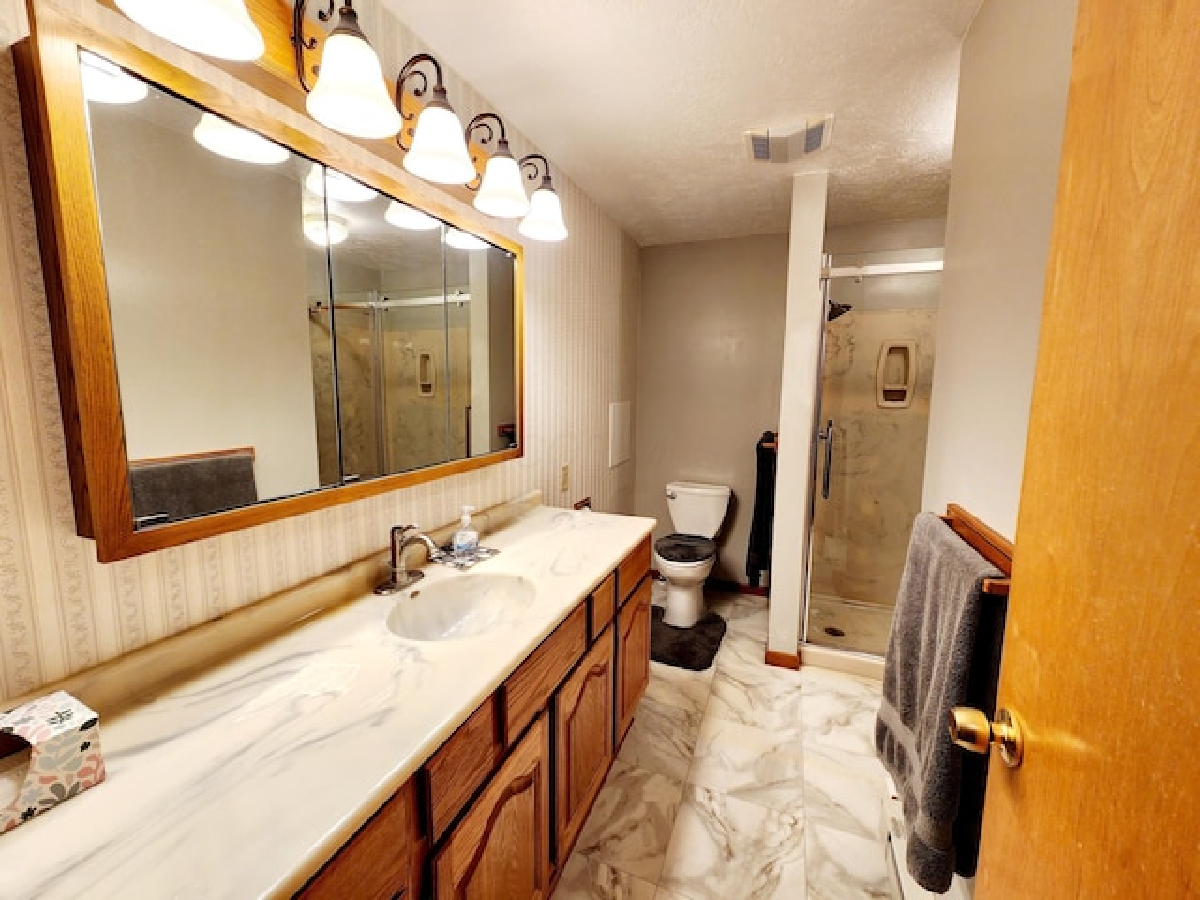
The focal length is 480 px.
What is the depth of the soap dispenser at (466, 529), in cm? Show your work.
Opposite edges: (466, 505), (464, 557)
True size: about 16.1 cm
Size in the image = sqrt((466 - 464)^2 + (557 - 505)^2) = 52 px
Distance from the camera = focal length * true size / size in the image = 480 * 16.1 / 52 = 148.6 cm
